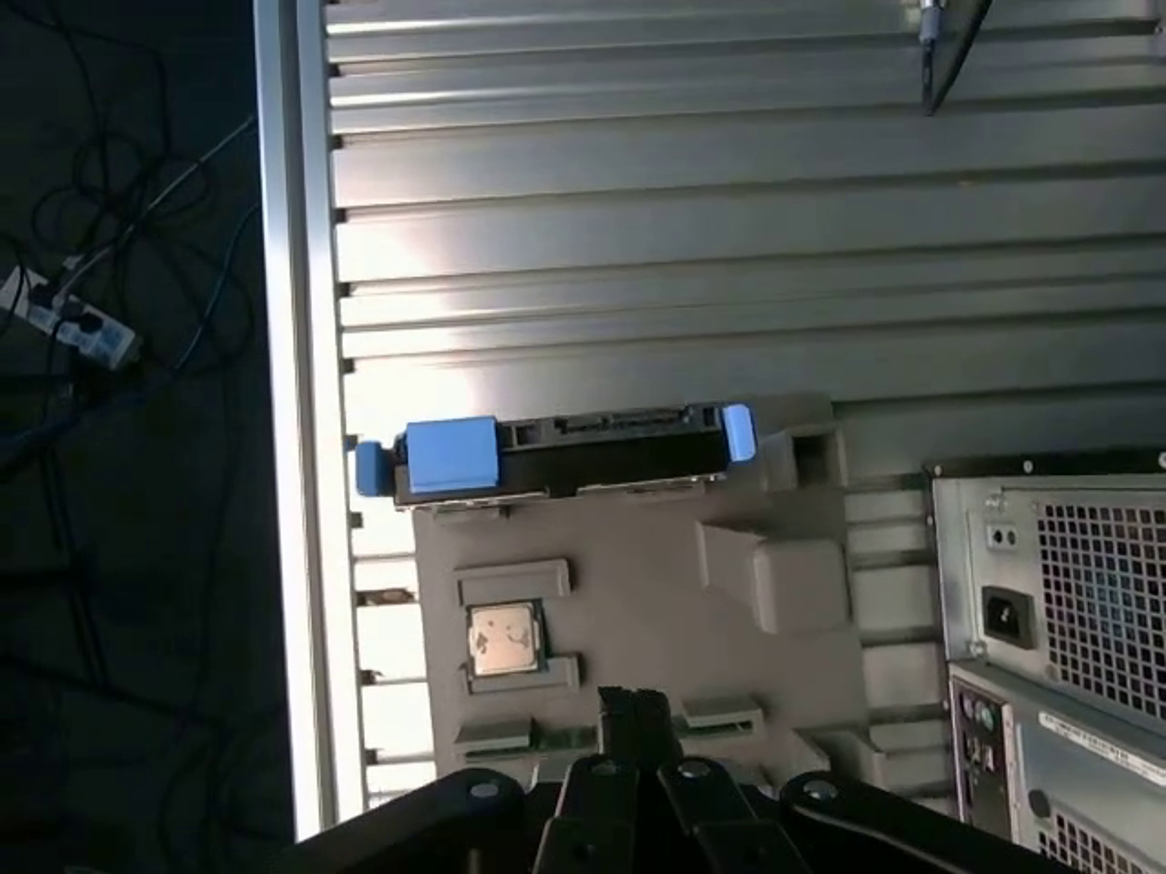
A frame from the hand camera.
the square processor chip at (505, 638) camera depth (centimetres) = 34.8
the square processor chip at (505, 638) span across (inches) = 1.5
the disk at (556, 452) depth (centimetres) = 21.5
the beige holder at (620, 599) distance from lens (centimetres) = 35.8
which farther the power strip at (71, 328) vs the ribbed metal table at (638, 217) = power strip
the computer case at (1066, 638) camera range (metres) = 0.290
